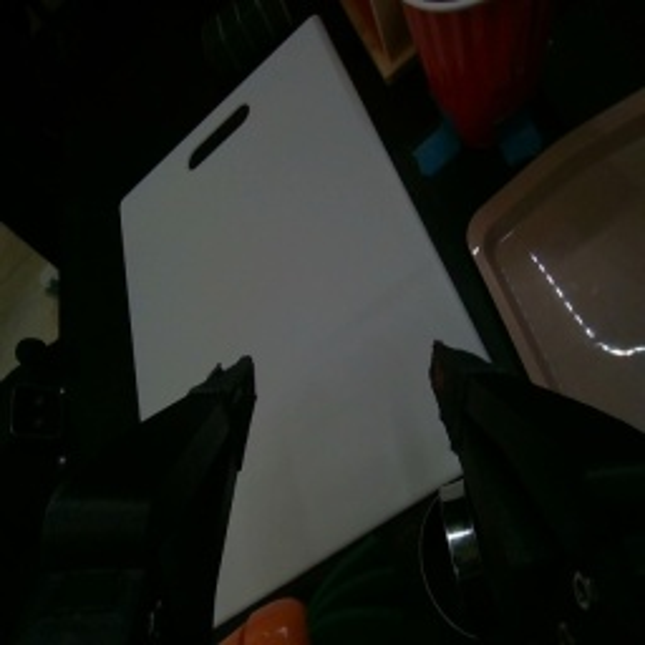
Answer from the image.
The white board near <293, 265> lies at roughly 32.0 cm from the camera.
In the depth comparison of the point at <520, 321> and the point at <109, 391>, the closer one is the point at <520, 321>.
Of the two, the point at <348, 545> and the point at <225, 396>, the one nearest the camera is the point at <225, 396>.
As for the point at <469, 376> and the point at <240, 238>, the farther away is the point at <240, 238>.
